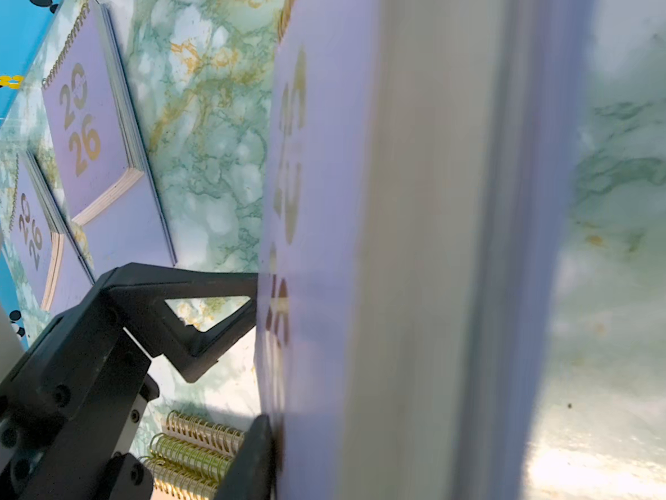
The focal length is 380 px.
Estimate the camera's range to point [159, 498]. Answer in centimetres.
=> 26.9 centimetres
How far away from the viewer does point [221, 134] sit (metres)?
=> 0.224 metres
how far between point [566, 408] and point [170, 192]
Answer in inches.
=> 10.1 inches
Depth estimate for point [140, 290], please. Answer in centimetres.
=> 17.2 centimetres
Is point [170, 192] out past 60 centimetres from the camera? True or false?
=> false
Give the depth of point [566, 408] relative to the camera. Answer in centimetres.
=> 14.4 centimetres
